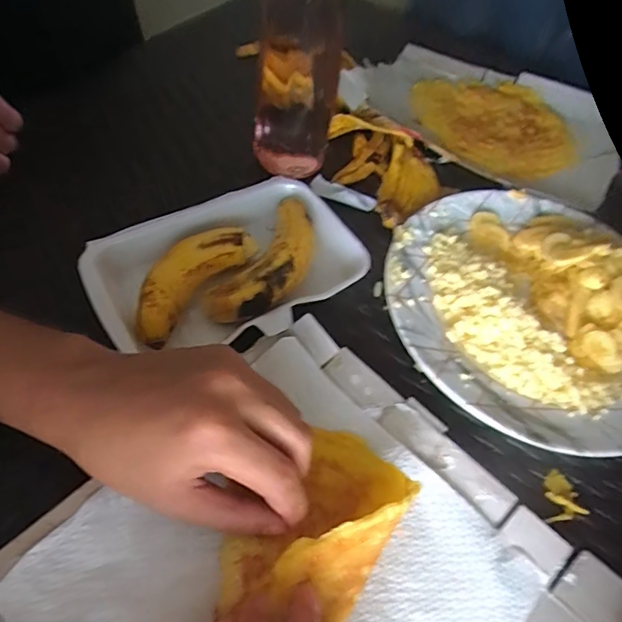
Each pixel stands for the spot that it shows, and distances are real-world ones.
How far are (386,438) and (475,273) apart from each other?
0.13m

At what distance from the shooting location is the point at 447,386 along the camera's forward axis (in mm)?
304

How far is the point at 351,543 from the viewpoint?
229 mm

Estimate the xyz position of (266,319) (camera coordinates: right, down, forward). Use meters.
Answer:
(-0.029, 0.006, 0.314)

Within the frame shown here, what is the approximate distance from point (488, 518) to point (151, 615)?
185mm

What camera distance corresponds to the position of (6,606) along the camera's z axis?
0.734 ft

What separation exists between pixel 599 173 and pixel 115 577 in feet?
1.61

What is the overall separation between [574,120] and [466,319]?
310 millimetres

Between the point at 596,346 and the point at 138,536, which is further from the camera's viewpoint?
the point at 596,346

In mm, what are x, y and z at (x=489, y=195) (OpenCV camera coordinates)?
(148, -96, 408)

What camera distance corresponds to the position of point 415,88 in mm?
502

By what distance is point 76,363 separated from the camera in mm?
241

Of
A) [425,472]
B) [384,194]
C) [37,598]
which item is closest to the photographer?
[37,598]

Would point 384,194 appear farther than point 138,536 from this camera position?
Yes

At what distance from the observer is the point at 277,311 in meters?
0.32

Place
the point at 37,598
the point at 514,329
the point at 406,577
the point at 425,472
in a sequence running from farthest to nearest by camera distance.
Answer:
the point at 514,329 > the point at 425,472 > the point at 406,577 > the point at 37,598

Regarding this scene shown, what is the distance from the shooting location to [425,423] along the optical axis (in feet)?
1.00

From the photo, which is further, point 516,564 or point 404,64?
point 404,64

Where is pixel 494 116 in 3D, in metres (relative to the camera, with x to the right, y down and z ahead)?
(0.188, -0.200, 0.503)

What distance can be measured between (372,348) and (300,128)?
0.20 m

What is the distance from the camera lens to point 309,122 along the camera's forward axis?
0.41 metres

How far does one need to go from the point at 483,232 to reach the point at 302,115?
0.578 ft

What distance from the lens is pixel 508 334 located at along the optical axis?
1.059 ft
